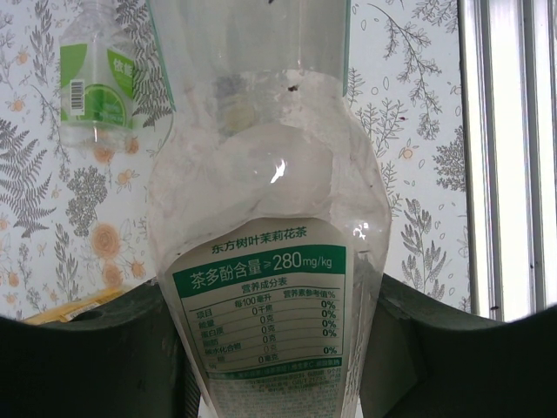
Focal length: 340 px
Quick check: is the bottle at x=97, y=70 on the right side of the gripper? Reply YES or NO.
NO
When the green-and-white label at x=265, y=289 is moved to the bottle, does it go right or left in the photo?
left
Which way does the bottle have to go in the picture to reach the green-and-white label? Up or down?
down
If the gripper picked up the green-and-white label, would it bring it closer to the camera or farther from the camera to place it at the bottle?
farther
